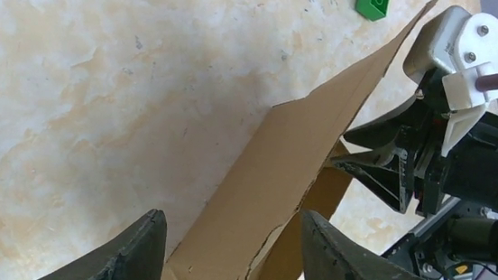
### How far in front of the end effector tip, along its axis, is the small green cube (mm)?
354 mm

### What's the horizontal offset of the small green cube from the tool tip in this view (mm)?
right: 161 mm

